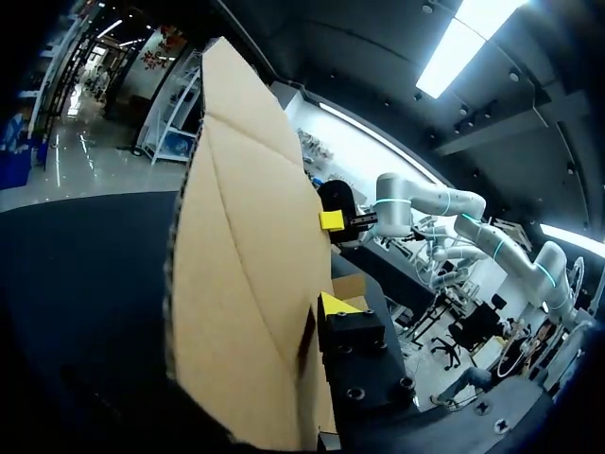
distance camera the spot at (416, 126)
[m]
3.81 metres
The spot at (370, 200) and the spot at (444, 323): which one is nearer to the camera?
the spot at (444, 323)
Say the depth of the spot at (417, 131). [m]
3.83 metres
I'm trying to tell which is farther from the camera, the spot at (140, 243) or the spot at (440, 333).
the spot at (440, 333)
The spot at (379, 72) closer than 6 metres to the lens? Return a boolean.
true
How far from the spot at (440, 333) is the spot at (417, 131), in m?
4.34 metres
